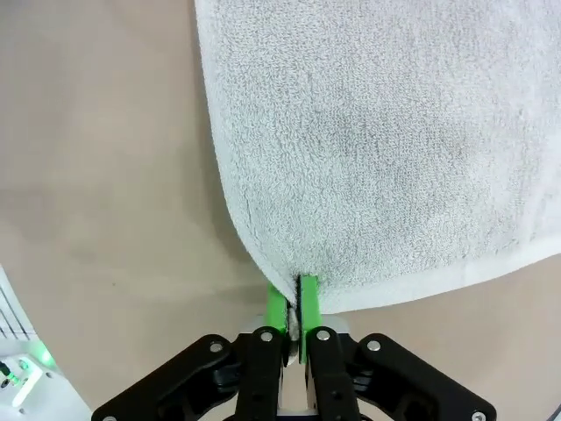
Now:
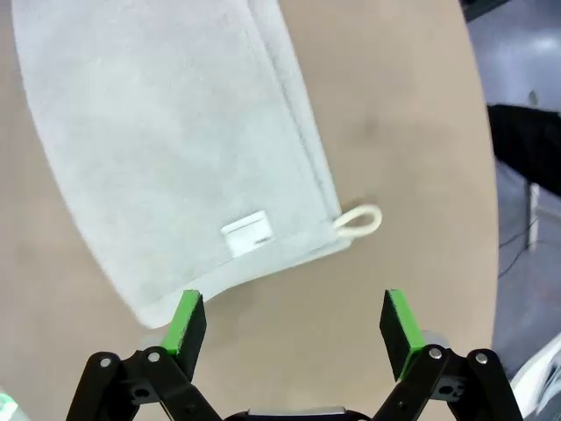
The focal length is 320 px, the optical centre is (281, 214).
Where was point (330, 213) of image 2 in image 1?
out of view
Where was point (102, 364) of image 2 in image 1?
on the gripper
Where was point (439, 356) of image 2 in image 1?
on the gripper
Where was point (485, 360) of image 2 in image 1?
on the gripper
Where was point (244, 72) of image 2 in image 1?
out of view
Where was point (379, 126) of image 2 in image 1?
out of view
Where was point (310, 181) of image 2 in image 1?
out of view
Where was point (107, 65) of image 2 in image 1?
out of view
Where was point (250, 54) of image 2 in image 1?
out of view
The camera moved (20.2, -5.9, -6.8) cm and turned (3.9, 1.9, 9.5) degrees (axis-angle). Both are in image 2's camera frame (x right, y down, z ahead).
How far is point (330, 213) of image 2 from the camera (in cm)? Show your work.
Match in image 1: out of view, so can't triangulate
Estimated depth ≈ 23.2 cm
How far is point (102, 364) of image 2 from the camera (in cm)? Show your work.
Match in image 1: it moves with the camera, so can't triangulate
Estimated depth ≈ 8.2 cm
